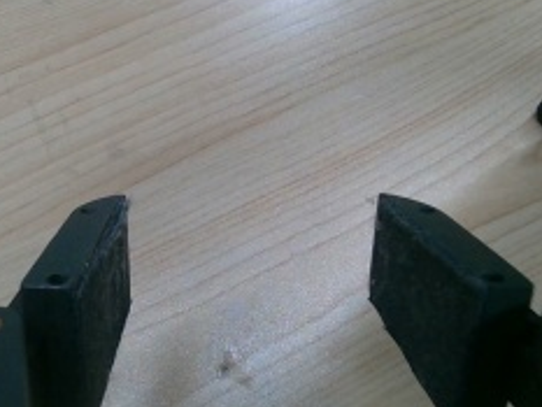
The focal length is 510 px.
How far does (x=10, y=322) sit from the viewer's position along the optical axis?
0.209 feet

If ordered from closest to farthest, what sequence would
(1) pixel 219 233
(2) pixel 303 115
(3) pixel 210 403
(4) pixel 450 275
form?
(4) pixel 450 275, (3) pixel 210 403, (1) pixel 219 233, (2) pixel 303 115

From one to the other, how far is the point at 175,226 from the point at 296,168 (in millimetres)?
44

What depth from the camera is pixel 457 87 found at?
187 mm

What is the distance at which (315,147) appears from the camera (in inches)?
6.75

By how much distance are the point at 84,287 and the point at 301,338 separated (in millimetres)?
80

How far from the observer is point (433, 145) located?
173 mm

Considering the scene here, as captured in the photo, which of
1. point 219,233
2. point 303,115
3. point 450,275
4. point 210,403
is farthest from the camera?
point 303,115

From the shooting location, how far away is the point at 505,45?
0.650 ft

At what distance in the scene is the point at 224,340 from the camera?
13.7 cm

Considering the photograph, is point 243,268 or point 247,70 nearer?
point 243,268

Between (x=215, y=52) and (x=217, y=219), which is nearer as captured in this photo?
(x=217, y=219)

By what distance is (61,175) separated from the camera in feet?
0.532

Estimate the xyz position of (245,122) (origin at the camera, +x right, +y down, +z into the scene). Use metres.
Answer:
(-0.009, -0.028, 0.177)

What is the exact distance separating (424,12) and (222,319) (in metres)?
0.146

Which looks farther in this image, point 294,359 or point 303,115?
point 303,115

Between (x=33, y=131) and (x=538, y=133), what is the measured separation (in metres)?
0.171

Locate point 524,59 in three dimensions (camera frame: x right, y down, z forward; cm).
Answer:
(9.0, -5.2, 19.4)

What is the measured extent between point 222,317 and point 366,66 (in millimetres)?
108

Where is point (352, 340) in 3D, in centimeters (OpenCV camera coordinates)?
(2.1, 3.7, 13.8)

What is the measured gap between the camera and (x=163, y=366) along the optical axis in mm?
132

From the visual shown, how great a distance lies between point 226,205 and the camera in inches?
6.25

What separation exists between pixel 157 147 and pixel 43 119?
0.149 feet
